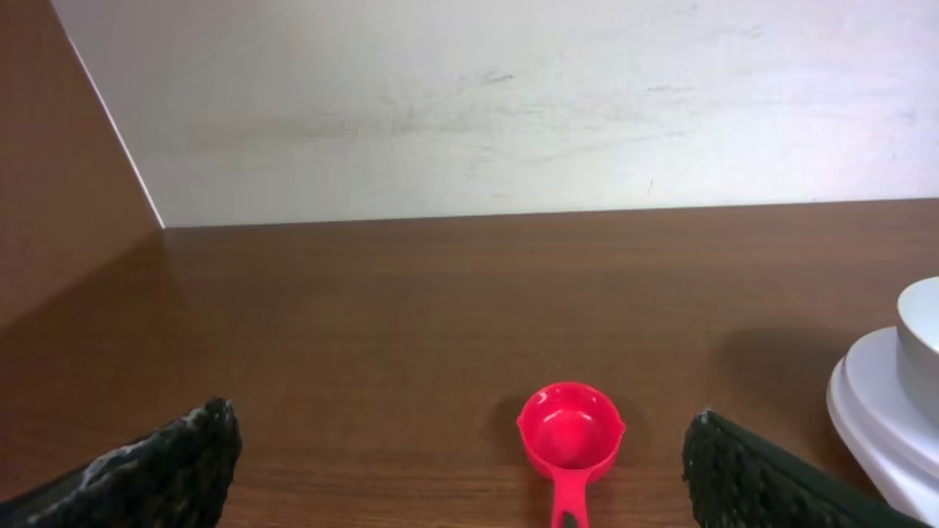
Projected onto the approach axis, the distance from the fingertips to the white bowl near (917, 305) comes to 15.3 centimeters.
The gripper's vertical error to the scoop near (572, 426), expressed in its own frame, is 14.8 centimeters down.
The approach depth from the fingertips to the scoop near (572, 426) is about 15.1 centimeters.
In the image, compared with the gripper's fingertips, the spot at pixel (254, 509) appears lower.
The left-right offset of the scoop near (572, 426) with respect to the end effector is 6.4 centimeters to the right.
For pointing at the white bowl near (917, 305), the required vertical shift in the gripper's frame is down.
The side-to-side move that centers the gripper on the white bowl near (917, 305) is 24.6 centimeters to the right.
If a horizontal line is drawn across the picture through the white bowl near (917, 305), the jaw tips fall below it.
